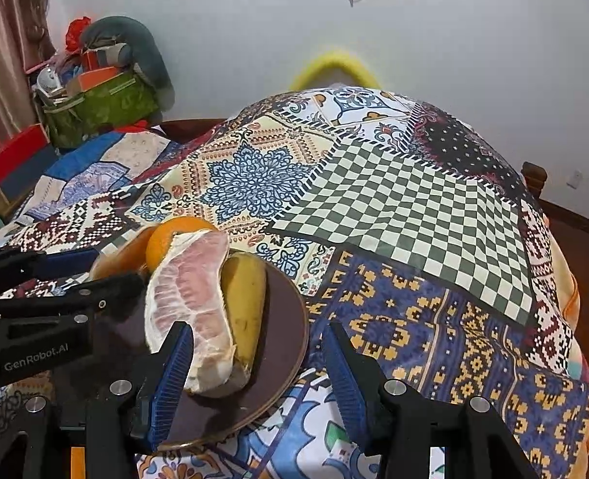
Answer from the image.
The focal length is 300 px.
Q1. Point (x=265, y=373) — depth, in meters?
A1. 0.164 meters

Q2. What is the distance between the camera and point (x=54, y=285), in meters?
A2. 0.220 meters

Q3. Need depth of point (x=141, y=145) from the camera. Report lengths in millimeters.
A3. 803 millimeters

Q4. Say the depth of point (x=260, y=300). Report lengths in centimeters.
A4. 19.6 centimeters

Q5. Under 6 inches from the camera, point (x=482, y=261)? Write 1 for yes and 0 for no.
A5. 0

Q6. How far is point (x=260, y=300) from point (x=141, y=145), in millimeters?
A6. 819 millimeters

